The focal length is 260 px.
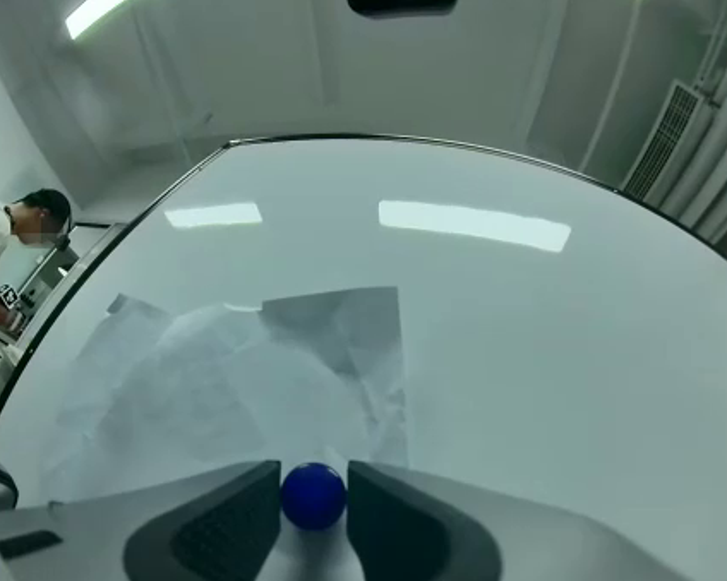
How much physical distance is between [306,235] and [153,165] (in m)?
3.49

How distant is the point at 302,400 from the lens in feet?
0.39

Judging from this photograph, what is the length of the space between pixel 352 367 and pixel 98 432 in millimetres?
167

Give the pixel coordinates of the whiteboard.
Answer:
(587, 347)

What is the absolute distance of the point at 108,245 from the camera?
0.23 metres

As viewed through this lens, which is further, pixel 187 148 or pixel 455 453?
pixel 187 148

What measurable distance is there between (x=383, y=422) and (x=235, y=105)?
2.61m

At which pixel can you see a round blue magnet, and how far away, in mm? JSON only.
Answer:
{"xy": [314, 494], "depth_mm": 87}

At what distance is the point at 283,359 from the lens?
0.13 metres

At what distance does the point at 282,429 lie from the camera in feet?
0.35

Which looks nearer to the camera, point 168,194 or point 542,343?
point 542,343

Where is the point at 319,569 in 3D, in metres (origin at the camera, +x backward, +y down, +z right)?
(-0.069, 0.115, -0.013)

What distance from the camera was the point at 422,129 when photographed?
1774 millimetres

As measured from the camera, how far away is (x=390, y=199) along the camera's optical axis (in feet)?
0.82

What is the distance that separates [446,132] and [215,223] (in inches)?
77.98

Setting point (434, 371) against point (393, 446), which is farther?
point (434, 371)

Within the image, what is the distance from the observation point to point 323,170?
0.990ft

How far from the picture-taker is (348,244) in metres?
0.21

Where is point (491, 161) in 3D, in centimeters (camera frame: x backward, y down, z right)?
(-32.2, -16.8, 16.7)
